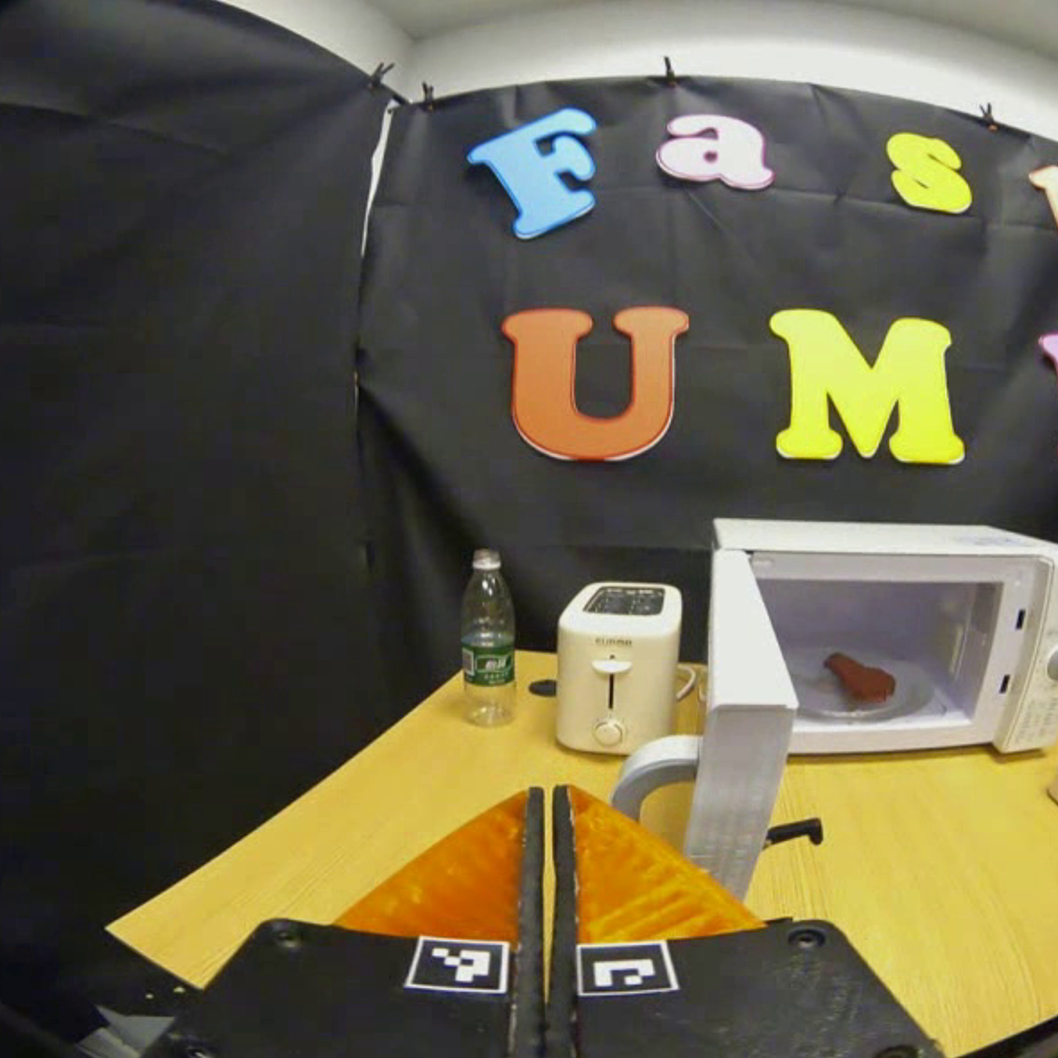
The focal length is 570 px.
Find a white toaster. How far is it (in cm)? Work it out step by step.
Position in the image: (619, 623)
Opposite edges: (559, 666), (677, 670)
Apparent size = sqrt((677 - 559)^2 + (670 - 666)^2) = 118 px
Actual size ≈ 11.0 cm
Distance = focal length * actual size / apparent size = 570 * 11.0 / 118 = 53.1 cm
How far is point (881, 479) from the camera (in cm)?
82.3
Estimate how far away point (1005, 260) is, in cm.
70.7
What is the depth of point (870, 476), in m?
0.826
